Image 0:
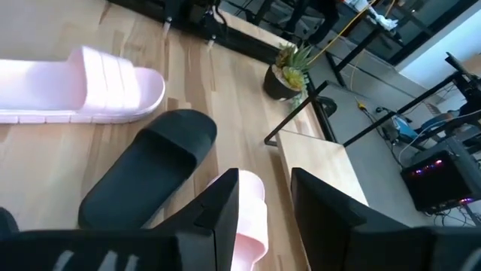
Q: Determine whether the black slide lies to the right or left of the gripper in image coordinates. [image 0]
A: left
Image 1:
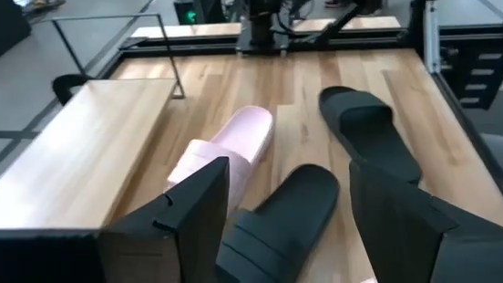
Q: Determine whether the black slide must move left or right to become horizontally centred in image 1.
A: left
